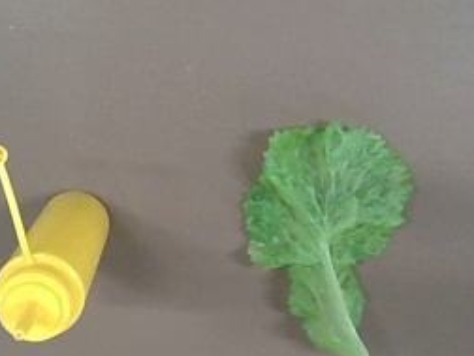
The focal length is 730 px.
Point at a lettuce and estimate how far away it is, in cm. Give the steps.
Position in the image: (322, 223)
Opposite edges: (299, 319), (346, 127)
Span in pixels = √((346 - 299)² + (319 - 127)²) = 198 px
Real span ≈ 14.0 cm
Distance = focal length × real span / span in pixels = 730 × 14.0 / 198 = 51.6 cm
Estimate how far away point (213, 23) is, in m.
0.495
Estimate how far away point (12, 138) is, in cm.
50.3
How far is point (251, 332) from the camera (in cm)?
53.9
